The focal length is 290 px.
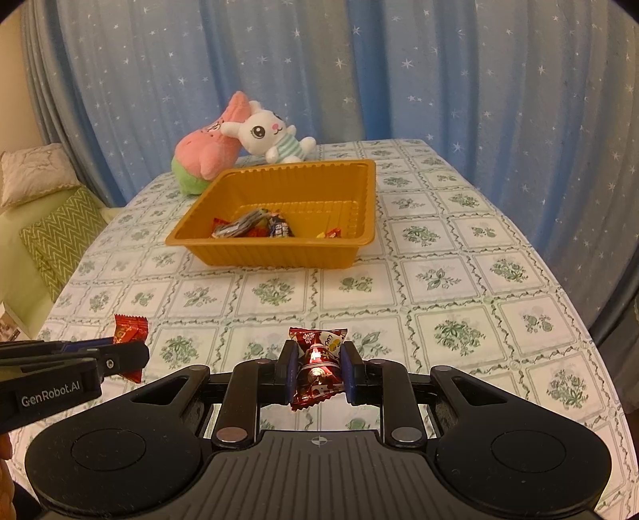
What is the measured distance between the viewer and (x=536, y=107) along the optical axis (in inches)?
21.70

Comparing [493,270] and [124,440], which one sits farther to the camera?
[493,270]

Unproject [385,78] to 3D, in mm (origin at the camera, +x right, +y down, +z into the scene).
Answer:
(187, -551, 686)

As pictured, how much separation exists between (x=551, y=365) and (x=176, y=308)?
1.451 ft

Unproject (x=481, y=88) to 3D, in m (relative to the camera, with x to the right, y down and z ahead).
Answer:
(0.446, -0.517, 0.609)

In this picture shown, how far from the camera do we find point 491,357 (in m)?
0.248

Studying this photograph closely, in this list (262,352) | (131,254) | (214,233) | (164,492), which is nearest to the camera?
(164,492)

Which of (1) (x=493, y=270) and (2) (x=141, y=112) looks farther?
(2) (x=141, y=112)

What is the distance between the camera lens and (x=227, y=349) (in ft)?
0.989

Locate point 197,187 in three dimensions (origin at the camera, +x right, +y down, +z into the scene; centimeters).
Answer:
(-25.2, -18.6, 56.9)

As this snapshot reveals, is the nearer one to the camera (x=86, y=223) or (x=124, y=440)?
(x=124, y=440)

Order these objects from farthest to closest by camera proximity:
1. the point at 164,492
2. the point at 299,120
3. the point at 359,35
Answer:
the point at 299,120 → the point at 359,35 → the point at 164,492

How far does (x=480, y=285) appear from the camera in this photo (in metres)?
0.318

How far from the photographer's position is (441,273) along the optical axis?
0.342 m

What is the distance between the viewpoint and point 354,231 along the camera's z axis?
16.55 inches

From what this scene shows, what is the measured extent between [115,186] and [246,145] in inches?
42.77

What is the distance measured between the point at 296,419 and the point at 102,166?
1499mm

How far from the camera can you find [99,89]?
842 millimetres

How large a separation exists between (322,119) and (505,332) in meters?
0.721

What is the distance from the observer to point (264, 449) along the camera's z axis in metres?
0.053

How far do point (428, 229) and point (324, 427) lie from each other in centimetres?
31.0

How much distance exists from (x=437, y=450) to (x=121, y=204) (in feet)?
5.344

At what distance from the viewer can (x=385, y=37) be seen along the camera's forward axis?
597 mm
